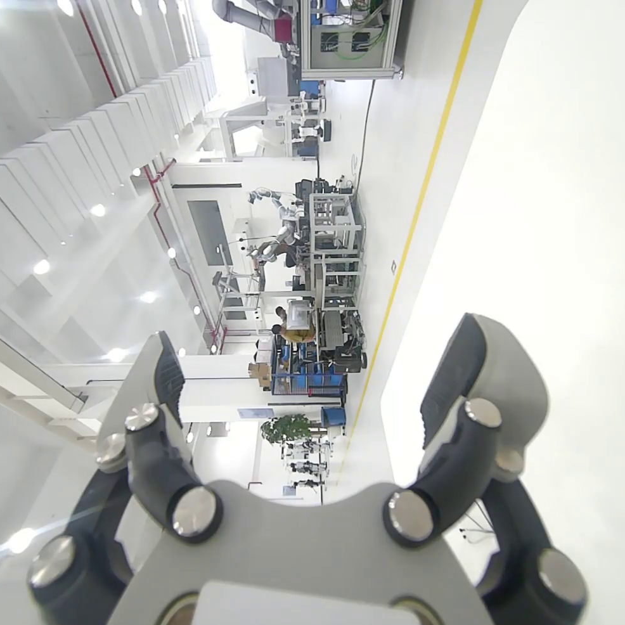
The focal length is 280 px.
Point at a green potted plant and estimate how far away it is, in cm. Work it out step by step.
Location: (284, 428)
Edge pixels: (261, 433), (309, 424)
Size in the image = sqrt((309 - 261)^2 + (433 - 424)^2) = 49 px
Real size ≈ 106.7 cm
Distance = focal length * real size / size in the image = 280 * 106.7 / 49 = 609.7 cm
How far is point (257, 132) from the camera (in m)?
6.488
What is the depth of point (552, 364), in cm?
29.7
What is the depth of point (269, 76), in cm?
575.1
